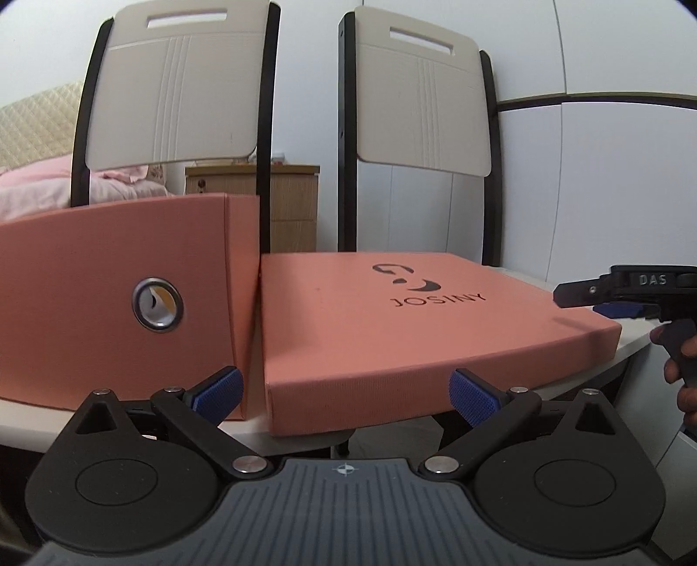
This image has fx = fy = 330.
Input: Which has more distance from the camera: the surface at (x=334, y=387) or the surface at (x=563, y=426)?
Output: the surface at (x=334, y=387)
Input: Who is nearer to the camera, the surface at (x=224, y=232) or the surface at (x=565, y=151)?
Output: The closer one is the surface at (x=224, y=232).
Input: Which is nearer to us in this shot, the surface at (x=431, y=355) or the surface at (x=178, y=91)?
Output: The surface at (x=431, y=355) is nearer.
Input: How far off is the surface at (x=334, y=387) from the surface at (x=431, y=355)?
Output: Close to 0.054 metres.
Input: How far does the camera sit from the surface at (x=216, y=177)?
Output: It's 0.835 metres away.
